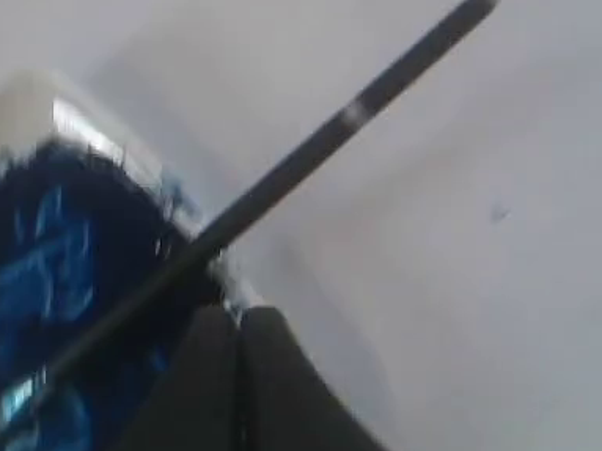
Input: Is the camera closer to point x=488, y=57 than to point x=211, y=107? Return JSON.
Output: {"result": true}
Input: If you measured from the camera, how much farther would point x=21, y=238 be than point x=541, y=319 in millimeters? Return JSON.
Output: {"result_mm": 101}
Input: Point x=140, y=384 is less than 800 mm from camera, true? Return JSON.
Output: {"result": true}
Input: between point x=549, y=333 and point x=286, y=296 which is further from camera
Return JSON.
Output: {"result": "point x=286, y=296"}
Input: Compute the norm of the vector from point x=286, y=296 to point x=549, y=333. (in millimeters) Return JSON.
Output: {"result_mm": 94}
